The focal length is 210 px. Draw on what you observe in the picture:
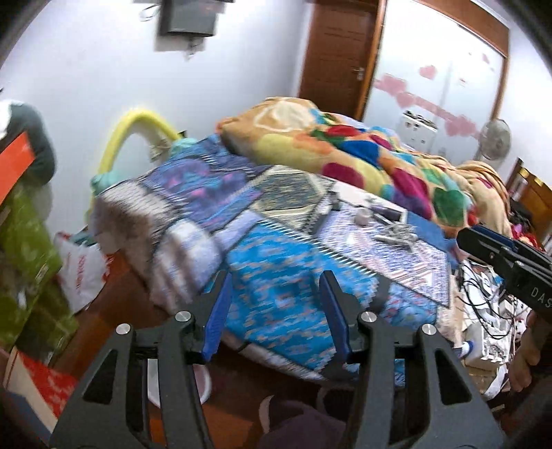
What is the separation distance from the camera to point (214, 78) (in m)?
1.237

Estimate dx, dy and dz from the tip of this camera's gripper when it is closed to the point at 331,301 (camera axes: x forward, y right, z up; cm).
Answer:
(-3.7, 2.7, -0.2)

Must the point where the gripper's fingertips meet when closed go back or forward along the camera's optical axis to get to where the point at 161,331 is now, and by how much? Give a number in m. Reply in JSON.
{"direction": "back", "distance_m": 0.061}

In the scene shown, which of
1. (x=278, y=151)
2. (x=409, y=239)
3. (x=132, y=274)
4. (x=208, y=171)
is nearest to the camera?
(x=409, y=239)

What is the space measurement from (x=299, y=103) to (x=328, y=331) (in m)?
0.856

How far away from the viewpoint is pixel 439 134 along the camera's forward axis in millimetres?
1587

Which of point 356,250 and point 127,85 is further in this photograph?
point 127,85

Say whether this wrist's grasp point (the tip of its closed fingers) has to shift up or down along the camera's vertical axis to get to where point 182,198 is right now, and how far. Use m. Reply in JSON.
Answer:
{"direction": "up", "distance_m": 0.081}

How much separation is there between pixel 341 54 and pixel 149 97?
2385mm

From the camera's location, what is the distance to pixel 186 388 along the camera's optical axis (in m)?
0.045

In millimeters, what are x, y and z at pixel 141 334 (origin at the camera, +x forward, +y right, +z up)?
(66, -56, -47)

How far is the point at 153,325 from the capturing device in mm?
613

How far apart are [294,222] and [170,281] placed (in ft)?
0.856

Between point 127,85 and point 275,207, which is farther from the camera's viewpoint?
point 127,85

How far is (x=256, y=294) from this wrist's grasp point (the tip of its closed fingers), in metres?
0.211

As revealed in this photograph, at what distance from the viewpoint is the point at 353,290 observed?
1.036 ft

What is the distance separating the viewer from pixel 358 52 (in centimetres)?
184.9

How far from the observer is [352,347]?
65 millimetres

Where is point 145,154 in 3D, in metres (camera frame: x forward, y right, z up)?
(1.014, -0.759, 0.395)

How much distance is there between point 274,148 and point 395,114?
1.837 metres

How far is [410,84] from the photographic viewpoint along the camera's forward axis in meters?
1.447

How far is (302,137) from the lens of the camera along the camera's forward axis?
0.666 metres

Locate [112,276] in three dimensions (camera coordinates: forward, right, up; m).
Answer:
(0.706, -0.724, -0.236)

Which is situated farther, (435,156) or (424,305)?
(435,156)

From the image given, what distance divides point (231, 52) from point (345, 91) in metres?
1.659

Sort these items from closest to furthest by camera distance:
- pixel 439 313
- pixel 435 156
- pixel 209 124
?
pixel 439 313 < pixel 435 156 < pixel 209 124

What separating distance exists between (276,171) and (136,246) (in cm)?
40.3
